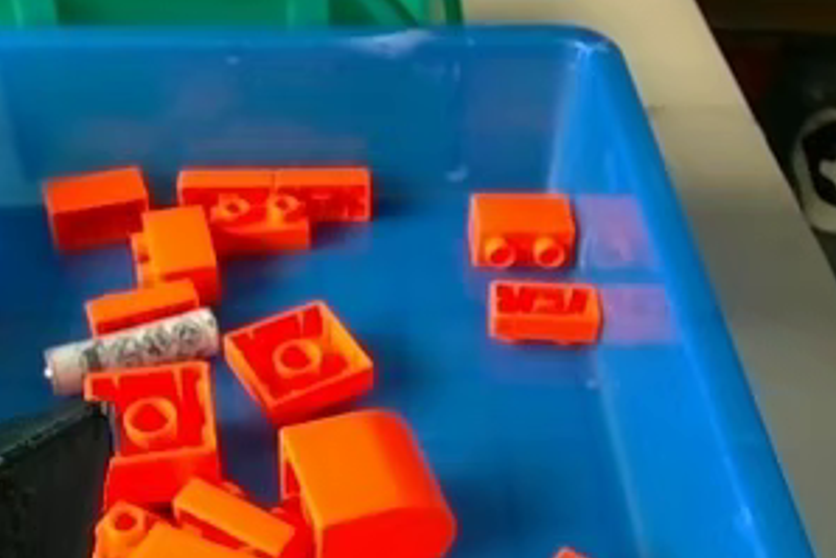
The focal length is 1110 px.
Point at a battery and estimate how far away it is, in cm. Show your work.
Pixel: (133, 346)
Endpoints: (45, 375), (216, 329)
Size in pixels = sqrt((216 - 45)^2 + (375 - 329)^2) = 177 px
Physical size ≈ 4.5 cm
Distance from the camera = focal length * physical size / size in pixels = 1110 * 4.5 / 177 = 28.2 cm
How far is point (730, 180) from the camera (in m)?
0.379
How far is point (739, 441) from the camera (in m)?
0.218
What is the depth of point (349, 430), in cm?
24.8
